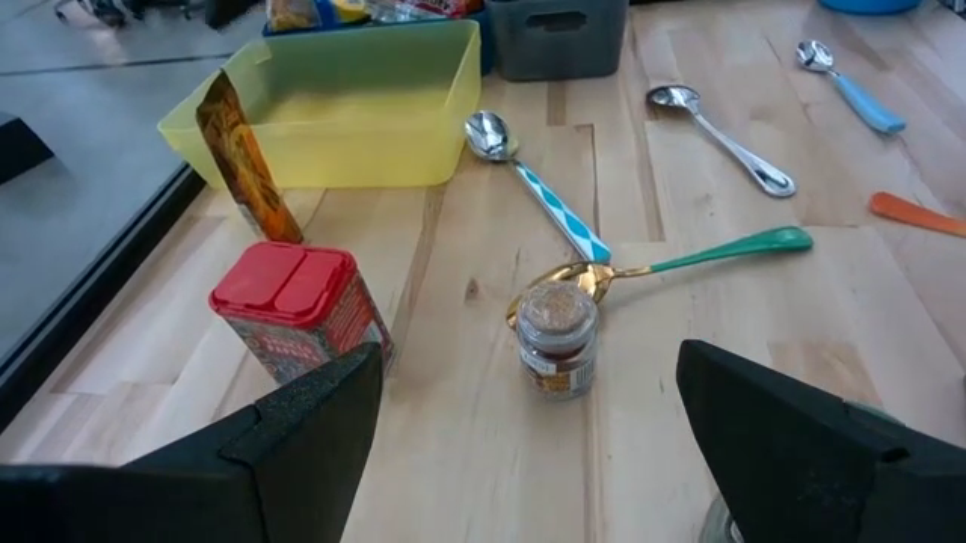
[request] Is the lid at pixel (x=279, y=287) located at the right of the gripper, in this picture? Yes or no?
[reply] No.
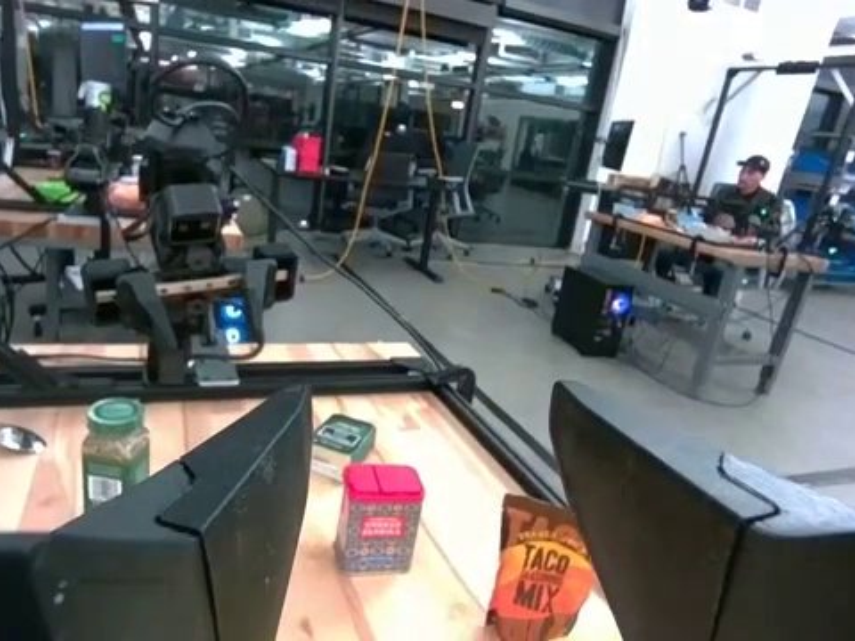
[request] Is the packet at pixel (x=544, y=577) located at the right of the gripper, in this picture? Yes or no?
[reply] Yes.
